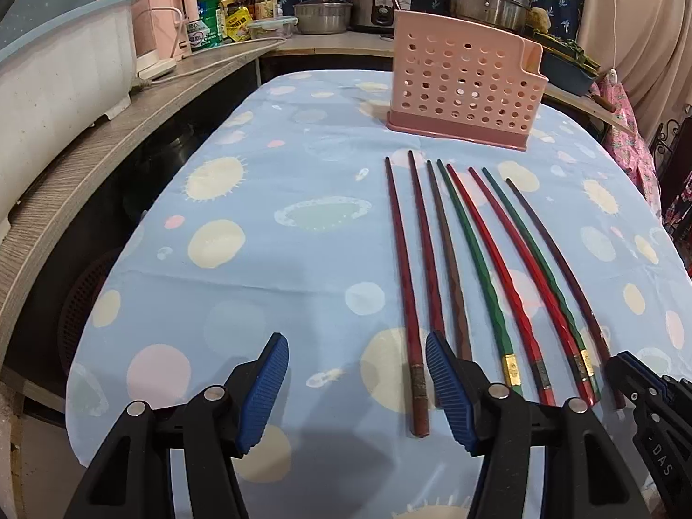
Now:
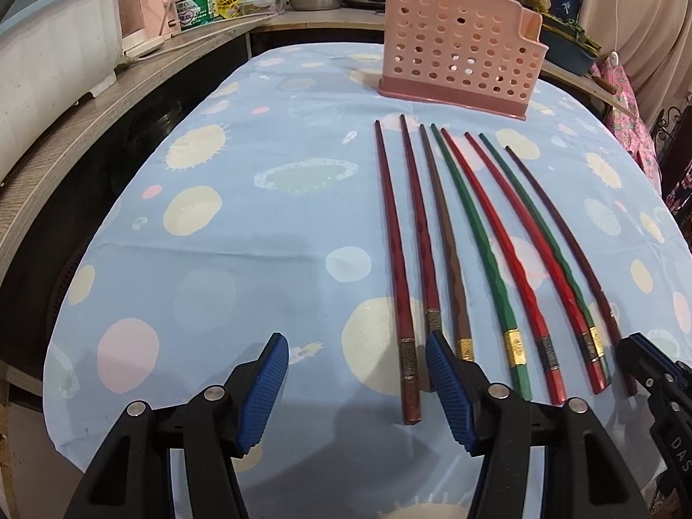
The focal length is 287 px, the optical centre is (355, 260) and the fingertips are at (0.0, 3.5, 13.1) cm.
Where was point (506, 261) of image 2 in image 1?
[504, 293]
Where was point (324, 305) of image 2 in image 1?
[344, 336]
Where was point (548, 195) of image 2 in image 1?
[546, 227]
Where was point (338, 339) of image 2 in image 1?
[357, 366]
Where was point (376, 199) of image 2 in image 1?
[388, 237]
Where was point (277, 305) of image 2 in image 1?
[300, 336]
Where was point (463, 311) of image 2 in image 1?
[466, 340]
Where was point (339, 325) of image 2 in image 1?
[357, 354]
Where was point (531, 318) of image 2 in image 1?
[526, 344]
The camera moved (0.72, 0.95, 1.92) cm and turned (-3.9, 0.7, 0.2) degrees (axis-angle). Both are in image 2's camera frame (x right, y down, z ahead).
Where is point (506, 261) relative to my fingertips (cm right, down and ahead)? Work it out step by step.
Match in image 1: (504, 293)
Lens distortion: too large to triangulate
Estimated depth ≈ 16.1 cm
Right of the camera ≈ 9.4 cm
Down from the camera ≈ 0.1 cm
Offset = (right, down, depth) − fingertips = (9.4, 0.1, 16.1) − (0.0, 3.5, 13.1) = (9.4, -3.4, 3.0) cm
Between the fingers? no
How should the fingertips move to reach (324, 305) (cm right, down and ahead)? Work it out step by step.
Match in image 1: (344, 336)
Lens distortion: small
With the camera's turn undone = (344, 336) rotated by (3.9, -0.7, -0.2) degrees = (341, 316)
Parallax in x = 341 − 324 = 17 px
Pixels from centre = 341 − 355 = -14 px
Depth = (focal length × move right − pixels from centre × move ahead) ÷ parallax = (287 × 0.72 − (-14) × 1.92) ÷ 17 = (206.64 − (-26.88)) ÷ 17 = 233.52 ÷ 17 = 13.7 cm
Right of the camera = (x − centre x) × depth ÷ focal length = (324 − 355) × 13.7 ÷ 287 = -1.5 cm
Down from the camera = (y − centre y) × depth ÷ focal length = (305 − 260) × 13.7 ÷ 287 = 2.1 cm
Offset = (right, down, depth) − fingertips = (-1.5, 2.1, 13.7) − (0.0, 3.5, 13.1) = (-1.5, -1.4, 0.6) cm
Between the fingers? maybe
